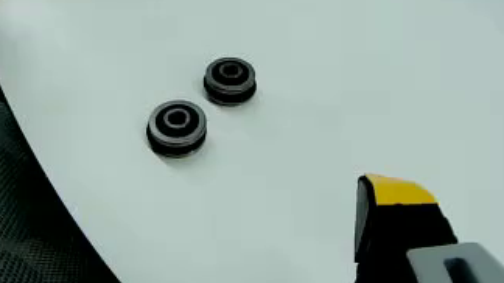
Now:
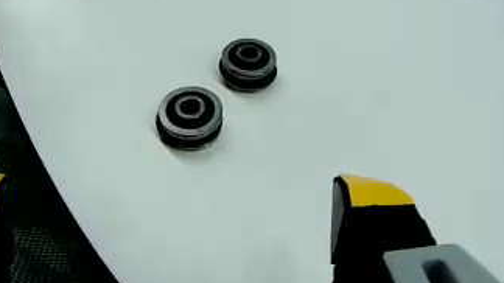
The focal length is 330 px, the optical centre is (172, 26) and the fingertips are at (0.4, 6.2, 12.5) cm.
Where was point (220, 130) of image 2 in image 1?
[204, 138]
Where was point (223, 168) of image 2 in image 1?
[211, 175]
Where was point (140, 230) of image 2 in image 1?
[134, 229]
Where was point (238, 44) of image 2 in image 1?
[221, 62]
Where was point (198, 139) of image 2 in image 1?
[184, 146]
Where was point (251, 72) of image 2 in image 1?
[232, 87]
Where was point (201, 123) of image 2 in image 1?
[187, 132]
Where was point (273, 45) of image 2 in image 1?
[251, 63]
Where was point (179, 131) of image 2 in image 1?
[167, 139]
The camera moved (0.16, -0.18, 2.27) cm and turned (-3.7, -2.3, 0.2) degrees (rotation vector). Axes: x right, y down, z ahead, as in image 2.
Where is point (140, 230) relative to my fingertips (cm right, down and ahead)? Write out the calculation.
In image 1: (134, 229)
Lens distortion: large, but it has little effect on this depth
Without the rotation = (134, 229) rotated by (3.7, 2.3, -0.2) degrees = (149, 200)
Disparity in y = 200 - 230 = -30 px
Pixels from centre = 200 - 26 = 174 px
Depth = (focal length × move down - pixels from centre × move ahead) / disparity = (330 × (-0.18) - 174 × 2.27) / (-30) = (-59.4 - 394.98) / (-30) = -454.38 / (-30) = 15.1 cm
Right of the camera ≈ -1.7 cm
Down from the camera ≈ 10.9 cm
From the fingertips = (right, down, depth) - fingertips = (-1.7, 10.9, 15.1) - (0.4, 6.2, 12.5) = (-2.1, 4.7, 2.6) cm
Between the fingers? no
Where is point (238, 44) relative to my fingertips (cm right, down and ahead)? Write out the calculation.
In image 1: (221, 62)
Lens distortion: small
Without the rotation = (221, 62) rotated by (3.7, 2.3, -0.2) degrees = (234, 41)
Disparity in x = 234 - 238 = -4 px, too small to triangulate
Depth by eye ≈ 24.9 cm
Right of the camera = (x - centre x) × depth / focal length = (238 - 172) × 24.9 / 330 = 5.0 cm
Down from the camera = (y - centre y) × depth / focal length = (44 - 26) × 24.9 / 330 = 1.4 cm
From the fingertips = (right, down, depth) - fingertips = (5.0, 1.4, 24.9) - (0.4, 6.2, 12.5) = (4.6, -4.8, 12.4) cm
Between the fingers? no
